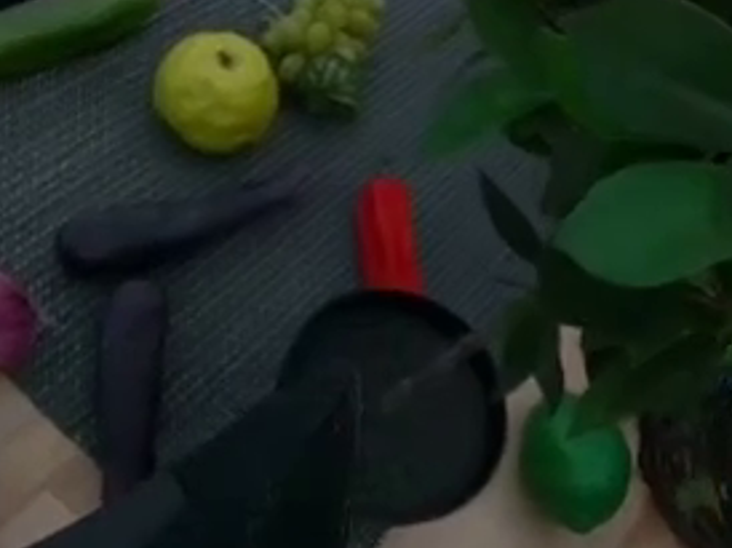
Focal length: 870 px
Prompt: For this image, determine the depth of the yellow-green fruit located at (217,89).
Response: 0.519 meters

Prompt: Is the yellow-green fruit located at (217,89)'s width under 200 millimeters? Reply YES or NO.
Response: YES

